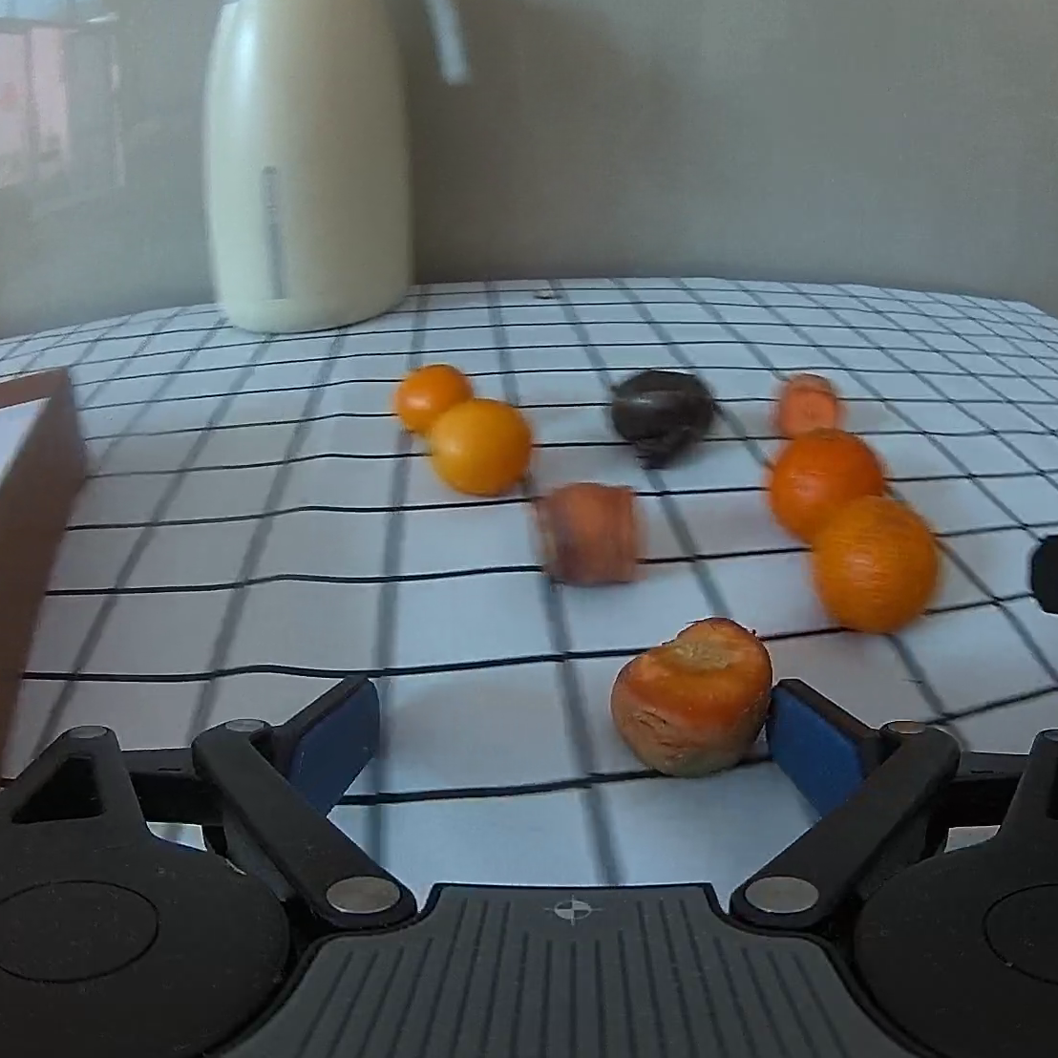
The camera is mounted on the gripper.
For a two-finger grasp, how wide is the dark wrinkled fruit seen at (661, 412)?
3.7 cm
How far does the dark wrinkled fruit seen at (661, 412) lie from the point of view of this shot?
26.2 cm
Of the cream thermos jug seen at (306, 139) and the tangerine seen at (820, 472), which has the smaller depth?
the tangerine
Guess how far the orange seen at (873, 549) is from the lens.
18.0 cm
